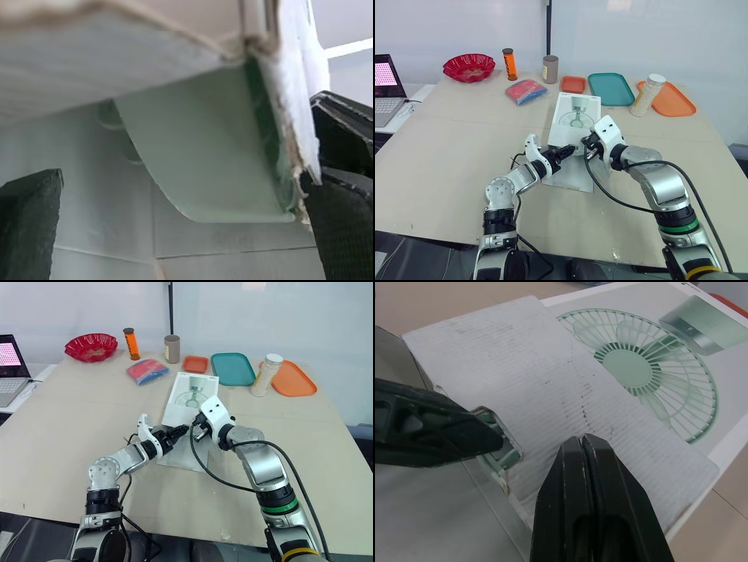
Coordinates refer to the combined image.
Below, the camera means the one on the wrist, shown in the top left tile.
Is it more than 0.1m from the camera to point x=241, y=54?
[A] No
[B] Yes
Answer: [A] No
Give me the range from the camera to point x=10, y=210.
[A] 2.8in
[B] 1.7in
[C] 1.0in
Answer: [A] 2.8in
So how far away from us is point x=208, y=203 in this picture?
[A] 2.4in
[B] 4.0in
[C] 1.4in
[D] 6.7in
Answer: [B] 4.0in
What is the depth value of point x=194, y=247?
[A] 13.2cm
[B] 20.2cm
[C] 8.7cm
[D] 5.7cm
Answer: [B] 20.2cm
